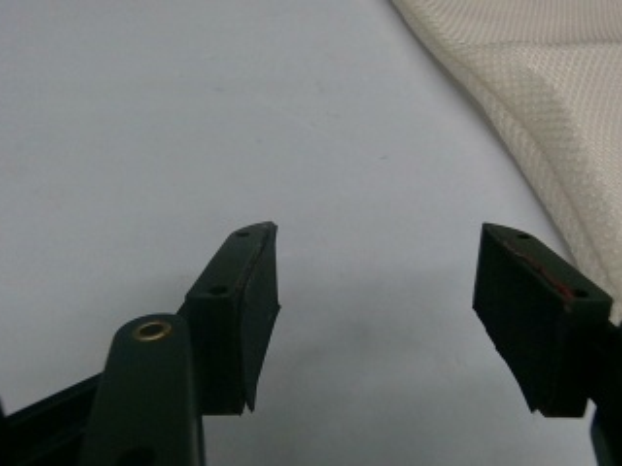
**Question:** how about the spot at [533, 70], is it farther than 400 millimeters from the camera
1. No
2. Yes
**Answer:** 1.

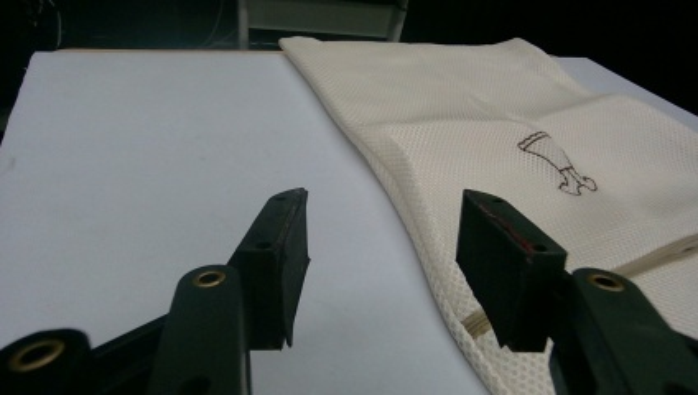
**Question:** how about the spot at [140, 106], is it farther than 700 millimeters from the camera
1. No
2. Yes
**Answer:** 1.

